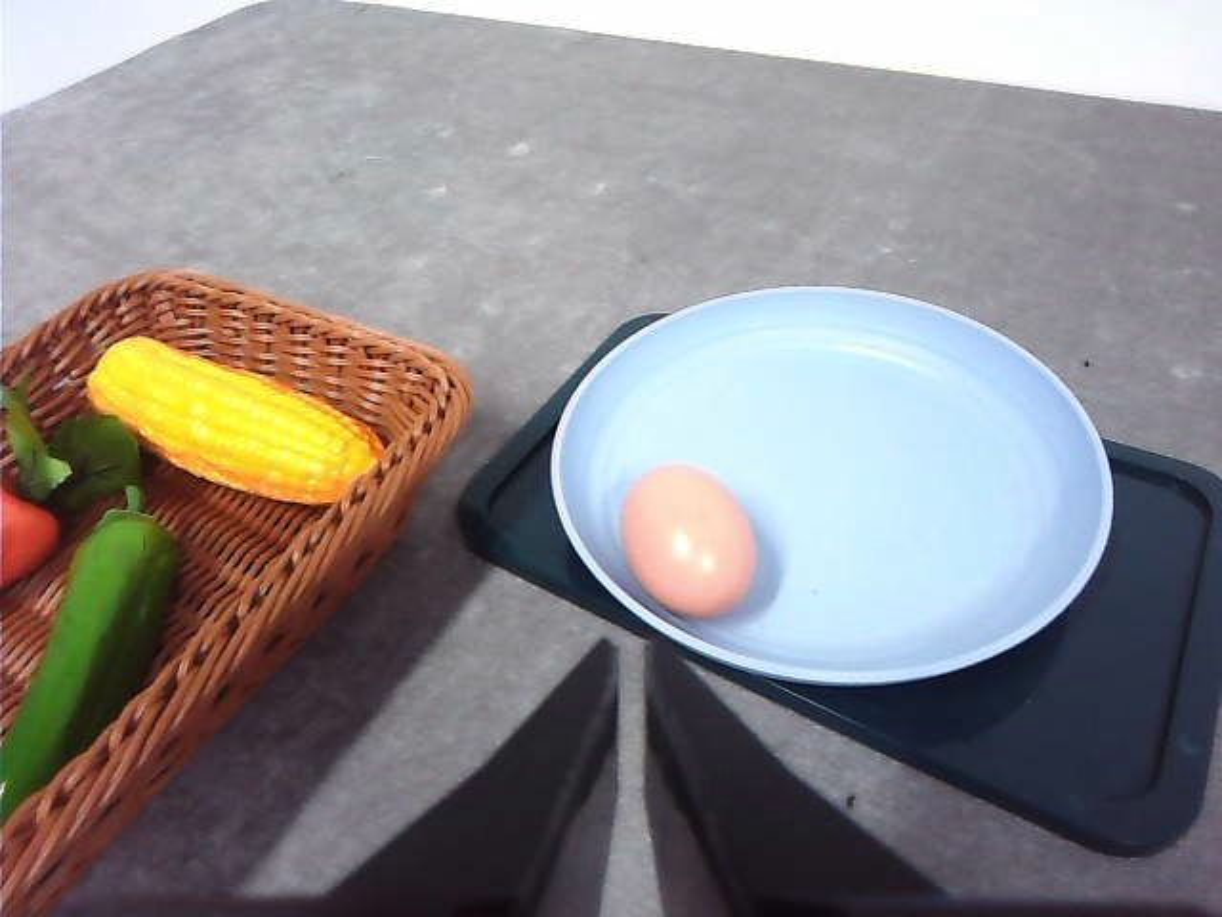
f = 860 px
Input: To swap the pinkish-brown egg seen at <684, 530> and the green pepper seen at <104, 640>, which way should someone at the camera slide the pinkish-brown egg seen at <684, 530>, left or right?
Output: Left
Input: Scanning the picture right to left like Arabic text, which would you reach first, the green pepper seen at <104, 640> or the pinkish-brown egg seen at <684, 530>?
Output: The pinkish-brown egg
